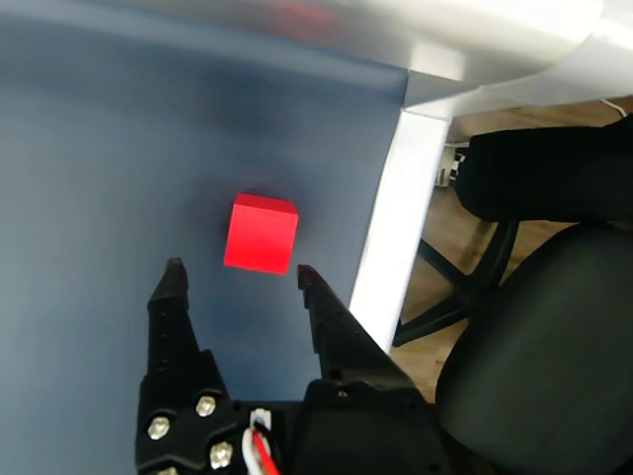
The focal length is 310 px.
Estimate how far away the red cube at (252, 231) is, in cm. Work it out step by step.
Physical span ≈ 3.3 cm
Edges: (230, 228), (293, 239)
Span in the image = √((293 − 230)² + (239 − 228)²) = 64 px
Depth = focal length × physical span / span in the image = 310 × 3.3 / 64 = 16.0 cm
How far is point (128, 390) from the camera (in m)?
0.201
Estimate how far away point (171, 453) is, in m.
0.073
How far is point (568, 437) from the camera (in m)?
0.476
